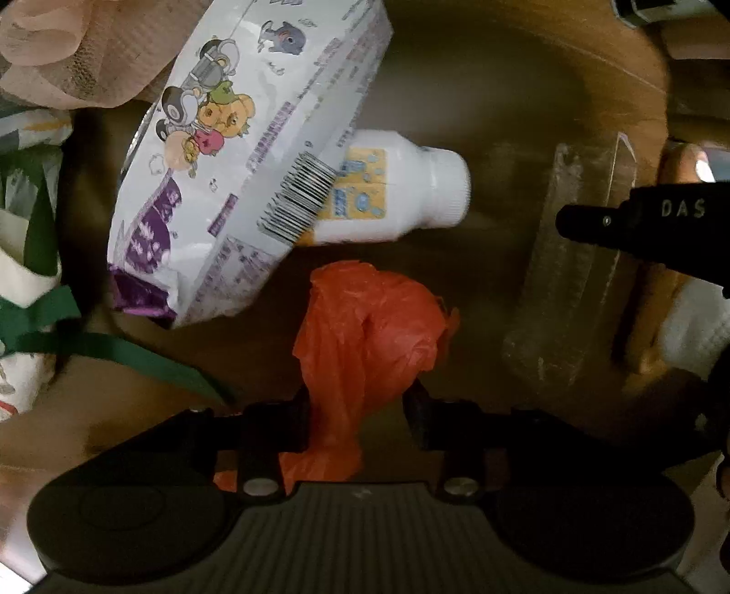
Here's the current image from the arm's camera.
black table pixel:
Not in the image.
